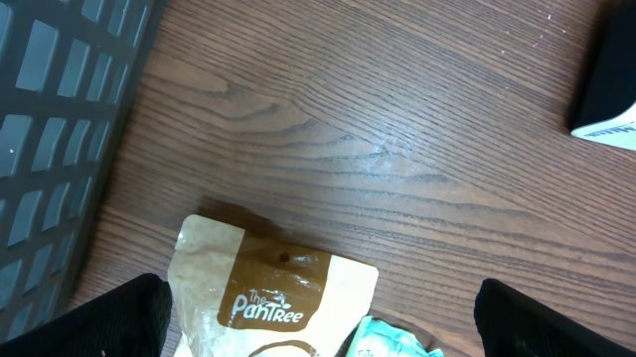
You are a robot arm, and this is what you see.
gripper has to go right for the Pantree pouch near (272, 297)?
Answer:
no
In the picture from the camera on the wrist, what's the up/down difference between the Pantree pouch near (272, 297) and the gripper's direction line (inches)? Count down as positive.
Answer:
4.1
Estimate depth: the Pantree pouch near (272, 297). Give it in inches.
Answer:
9.0
